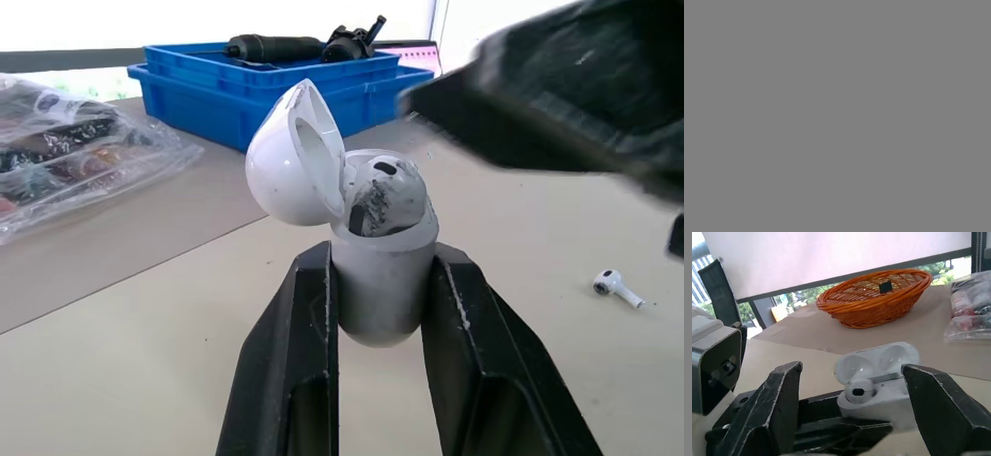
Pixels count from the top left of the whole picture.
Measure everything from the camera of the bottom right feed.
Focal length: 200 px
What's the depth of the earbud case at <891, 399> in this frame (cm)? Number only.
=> 10.4
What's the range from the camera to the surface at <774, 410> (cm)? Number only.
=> 6.3
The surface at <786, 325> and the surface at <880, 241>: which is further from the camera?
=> surface at <880, 241>
